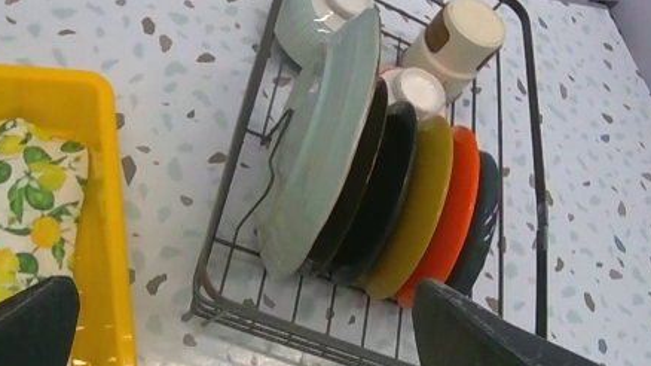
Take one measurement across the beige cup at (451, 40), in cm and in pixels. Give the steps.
Actual size ≈ 6.4 cm
Edges: (431, 23), (482, 66)
Size in the image = sqrt((482 - 431)^2 + (66 - 23)^2) = 67 px
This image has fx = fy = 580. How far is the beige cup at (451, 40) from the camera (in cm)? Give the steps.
Distance from the camera = focal length * actual size / size in the image = 580 * 6.4 / 67 = 55.4 cm
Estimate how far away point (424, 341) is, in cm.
13.6
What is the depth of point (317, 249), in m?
0.384
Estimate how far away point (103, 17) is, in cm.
52.4
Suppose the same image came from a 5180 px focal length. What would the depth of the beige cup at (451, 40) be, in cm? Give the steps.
Distance from the camera = focal length * actual size / size in the image = 5180 * 6.4 / 67 = 494.8 cm
